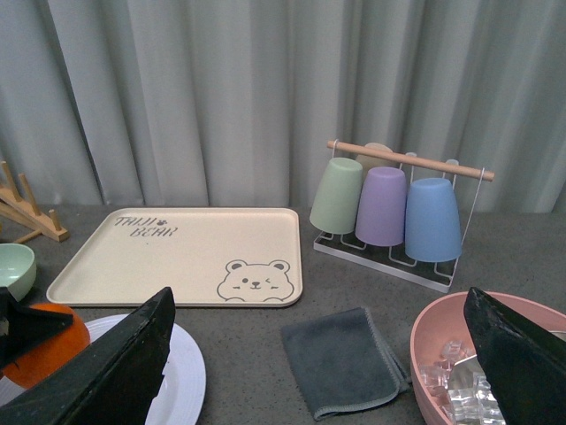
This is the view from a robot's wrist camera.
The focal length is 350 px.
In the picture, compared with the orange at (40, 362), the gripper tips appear higher.
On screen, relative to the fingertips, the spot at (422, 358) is lower.
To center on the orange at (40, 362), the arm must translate left.
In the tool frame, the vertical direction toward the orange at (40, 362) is down.
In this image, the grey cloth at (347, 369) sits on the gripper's right.
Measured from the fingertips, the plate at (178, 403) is 33.0 centimeters away.
